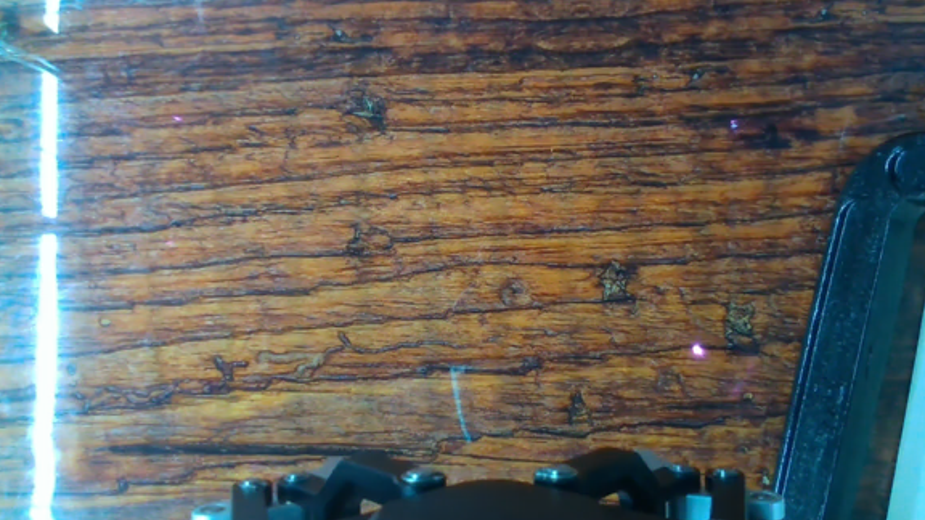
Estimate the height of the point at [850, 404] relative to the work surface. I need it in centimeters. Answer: 4.1 cm
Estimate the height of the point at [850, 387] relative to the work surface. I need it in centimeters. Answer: 3.7 cm
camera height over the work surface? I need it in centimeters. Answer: 42.3 cm
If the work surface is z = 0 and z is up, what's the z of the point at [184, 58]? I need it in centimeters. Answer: 0.0 cm
